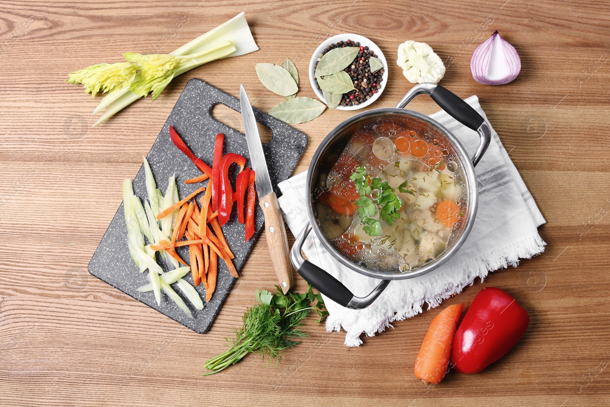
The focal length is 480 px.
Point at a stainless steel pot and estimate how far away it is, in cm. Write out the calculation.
Position in the image: (466, 223)
Opposite edges: (318, 289), (464, 102)
Size in pixels = √((464 - 318)² + (289 - 102)²) = 237 px
Actual size ≈ 25.4 cm
Distance = focal length · actual size / size in pixels = 480 · 25.4 / 237 = 51.4 cm
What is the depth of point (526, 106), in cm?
64.7
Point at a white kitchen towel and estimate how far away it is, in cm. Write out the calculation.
Position in the image: (469, 262)
Opposite edges: (325, 297), (531, 196)
Size in pixels = √((531 - 325)² + (297 - 196)²) = 229 px
Actual size ≈ 29.3 cm
Distance = focal length · actual size / size in pixels = 480 · 29.3 / 229 = 61.4 cm
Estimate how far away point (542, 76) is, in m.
0.651
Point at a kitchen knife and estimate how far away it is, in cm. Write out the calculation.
Position in the image: (267, 196)
Opposite edges: (241, 85), (286, 291)
Size in pixels = √((286 - 241)² + (291 - 85)²) = 211 px
Actual size ≈ 27.2 cm
Distance = focal length · actual size / size in pixels = 480 · 27.2 / 211 = 61.9 cm
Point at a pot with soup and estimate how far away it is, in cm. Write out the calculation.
Position in the image: (391, 195)
Opposite edges: (320, 290), (460, 99)
Size in pixels = √((460 - 320)² + (290 - 99)²) = 237 px
Actual size ≈ 26.0 cm
Distance = focal length · actual size / size in pixels = 480 · 26.0 / 237 = 52.7 cm
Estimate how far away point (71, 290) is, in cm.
67.1
